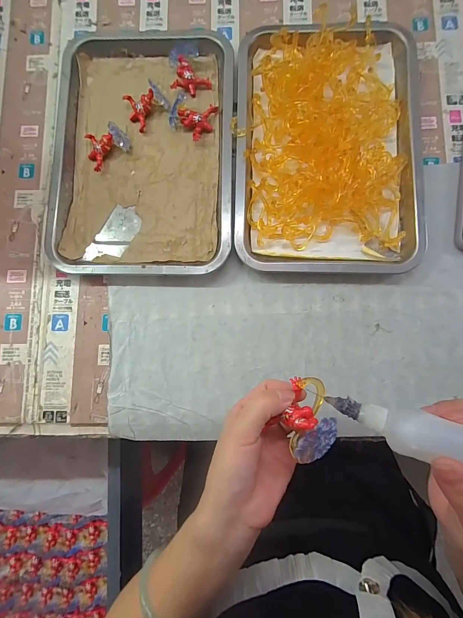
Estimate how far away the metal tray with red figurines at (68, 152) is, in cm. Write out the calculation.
Edge pixels: (138, 32), (138, 276)
Actual size ≈ 29.5 cm
Size in the image = 276 - 32 = 244 px
Focal length ≈ 280 px
Depth = focal length × actual size / size in the image = 280 × 29.5 / 244 = 33.9 cm
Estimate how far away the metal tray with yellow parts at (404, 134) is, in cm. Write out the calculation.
Edge pixels: (313, 24), (313, 274)
Actual size ≈ 29.1 cm
Size in the image = 274 - 24 = 250 px
Depth = focal length × actual size / size in the image = 280 × 29.1 / 250 = 32.6 cm
